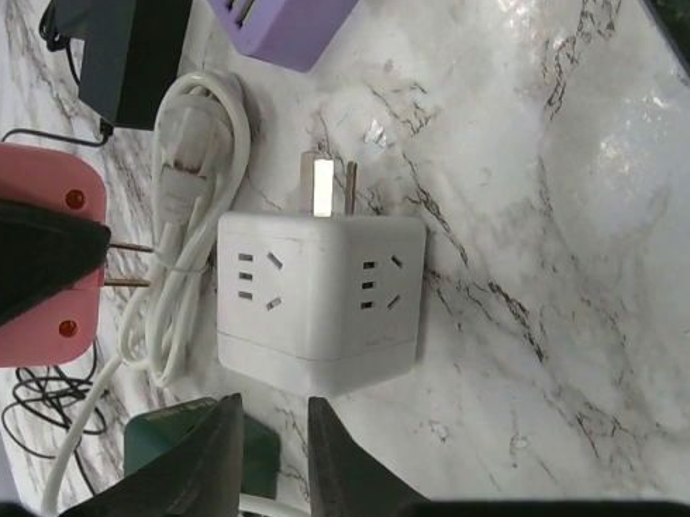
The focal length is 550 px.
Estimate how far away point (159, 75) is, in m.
0.286
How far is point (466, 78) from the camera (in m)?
0.179
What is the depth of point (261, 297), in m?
0.181
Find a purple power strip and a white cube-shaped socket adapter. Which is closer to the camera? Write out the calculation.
Purple power strip: pixel (287, 31), depth ≈ 20.3 cm
White cube-shaped socket adapter: pixel (318, 292), depth ≈ 16.5 cm
Comparison: 16.5 < 20.3
Answer: white cube-shaped socket adapter
